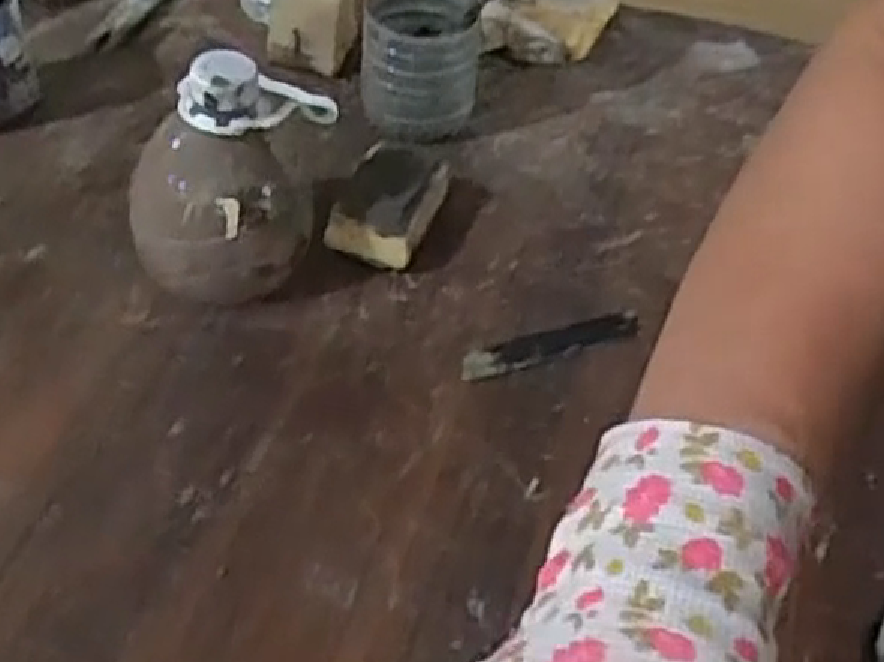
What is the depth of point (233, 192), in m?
0.54
